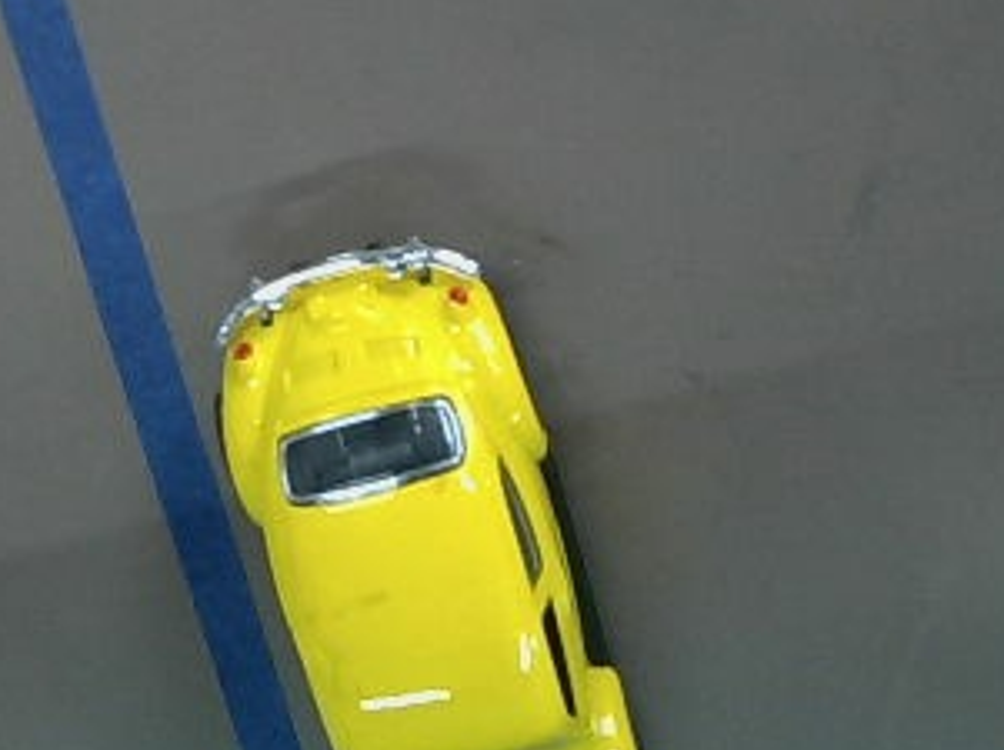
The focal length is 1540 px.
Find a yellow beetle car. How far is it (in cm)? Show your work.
Pixel: (378, 421)
Endpoints: (293, 626), (562, 538)
Apparent span = sqrt((562 - 293)^2 + (626 - 538)^2) = 283 px
Actual span ≈ 4.0 cm
Distance from the camera = focal length * actual span / apparent span = 1540 * 4.0 / 283 = 21.8 cm
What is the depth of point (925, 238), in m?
0.223
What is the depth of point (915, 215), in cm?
22.2
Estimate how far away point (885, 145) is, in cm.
21.9
